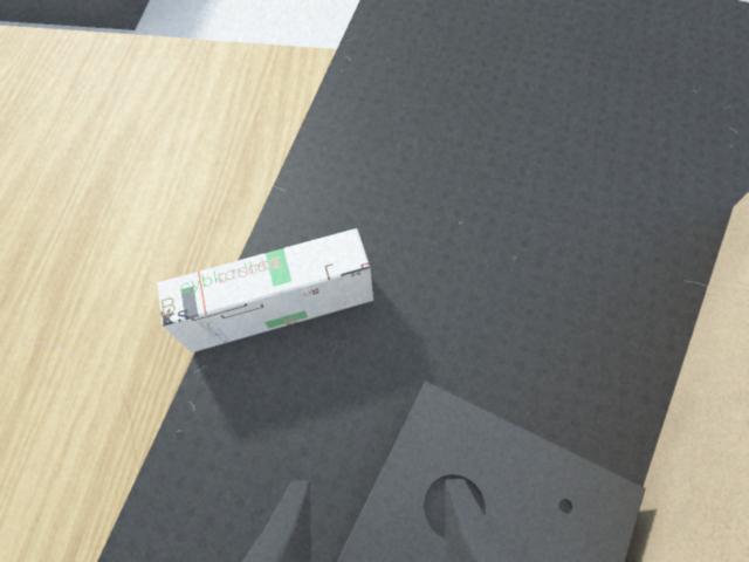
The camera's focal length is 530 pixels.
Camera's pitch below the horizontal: 64°
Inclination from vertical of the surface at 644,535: 0°
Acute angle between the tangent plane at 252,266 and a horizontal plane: 0°
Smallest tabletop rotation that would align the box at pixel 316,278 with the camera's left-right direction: 17°
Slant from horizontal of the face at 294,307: 90°
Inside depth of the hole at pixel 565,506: 3 mm
